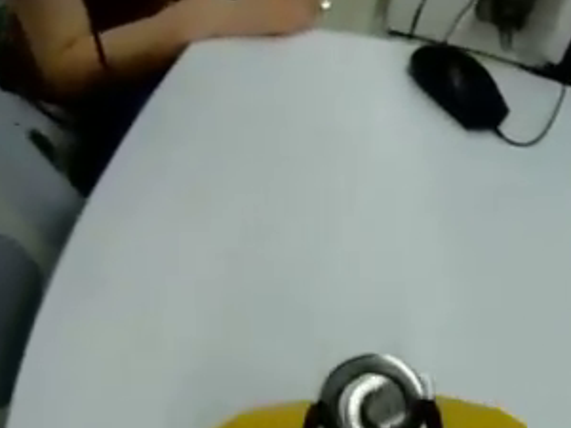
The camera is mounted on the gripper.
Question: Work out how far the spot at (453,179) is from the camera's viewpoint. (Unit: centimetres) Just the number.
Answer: 27.9

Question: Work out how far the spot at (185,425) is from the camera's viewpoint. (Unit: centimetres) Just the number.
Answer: 18.6

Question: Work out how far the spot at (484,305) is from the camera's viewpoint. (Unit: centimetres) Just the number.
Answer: 21.9

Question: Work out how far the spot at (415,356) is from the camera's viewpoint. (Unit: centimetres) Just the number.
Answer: 20.4

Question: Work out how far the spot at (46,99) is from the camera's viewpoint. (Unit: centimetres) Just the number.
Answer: 42.9

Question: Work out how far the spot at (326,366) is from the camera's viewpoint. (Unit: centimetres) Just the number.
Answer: 20.4

